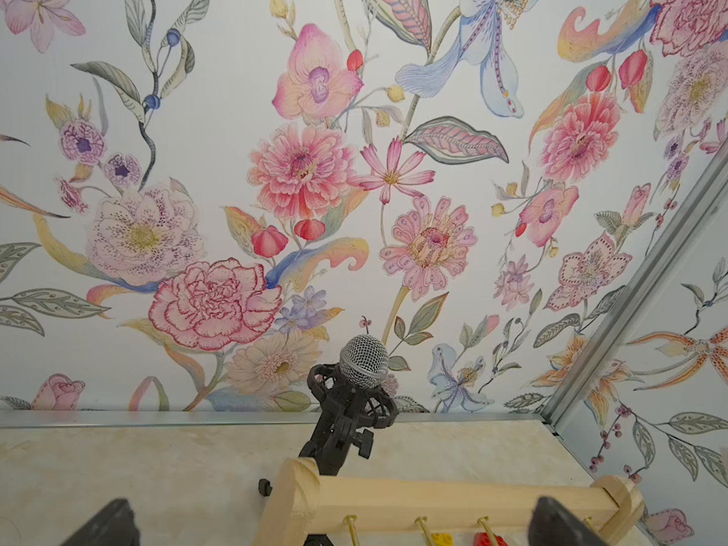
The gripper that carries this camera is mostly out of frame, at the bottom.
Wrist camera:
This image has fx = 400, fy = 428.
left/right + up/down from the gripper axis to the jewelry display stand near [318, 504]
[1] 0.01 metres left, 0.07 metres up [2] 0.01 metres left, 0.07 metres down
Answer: 2
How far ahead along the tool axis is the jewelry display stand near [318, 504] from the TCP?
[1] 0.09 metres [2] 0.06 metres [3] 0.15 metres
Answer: 2
